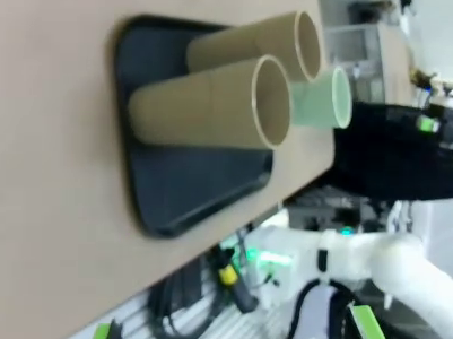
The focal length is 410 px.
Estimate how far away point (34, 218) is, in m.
0.343
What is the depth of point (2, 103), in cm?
31.6
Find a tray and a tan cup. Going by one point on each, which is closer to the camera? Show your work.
Tray: at (180, 185), depth ≈ 51.4 cm
Tan cup: at (288, 36), depth ≈ 42.6 cm
Depths: 42.6 < 51.4
Answer: tan cup
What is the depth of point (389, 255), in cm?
79.0
